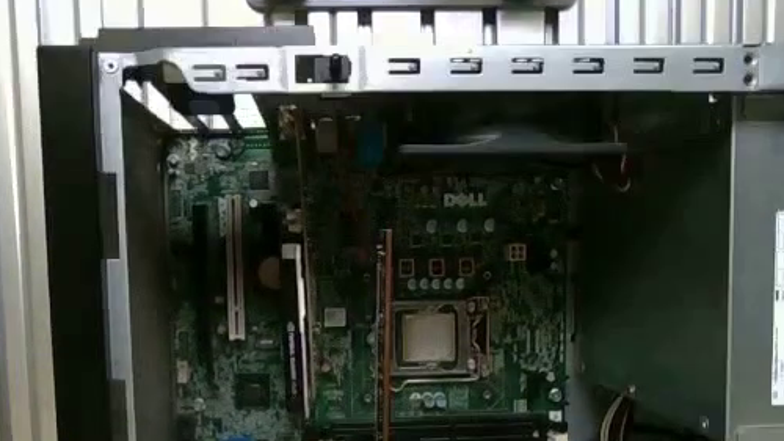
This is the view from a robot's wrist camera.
depth reading for the silver square processor located at (428, 331)	38.2 centimetres
width of the silver square processor located at (428, 331)	3.3 centimetres
